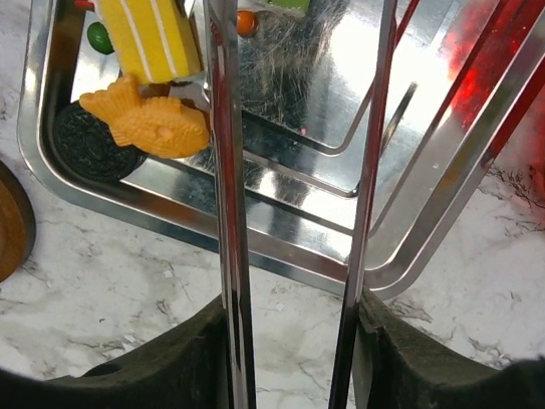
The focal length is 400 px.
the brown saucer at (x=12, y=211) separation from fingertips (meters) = 0.196
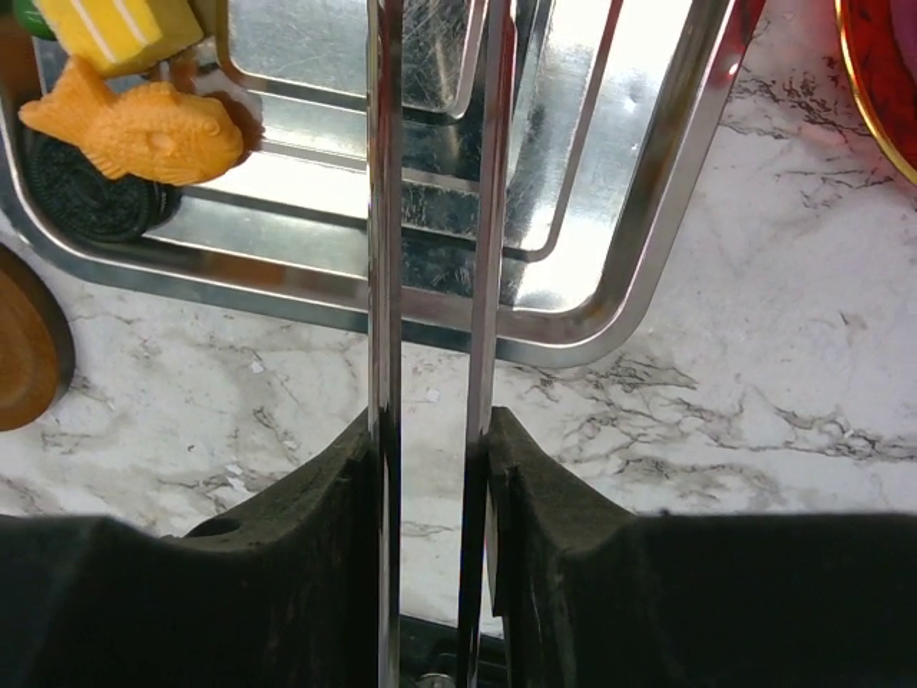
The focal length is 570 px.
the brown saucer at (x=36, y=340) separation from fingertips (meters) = 0.207
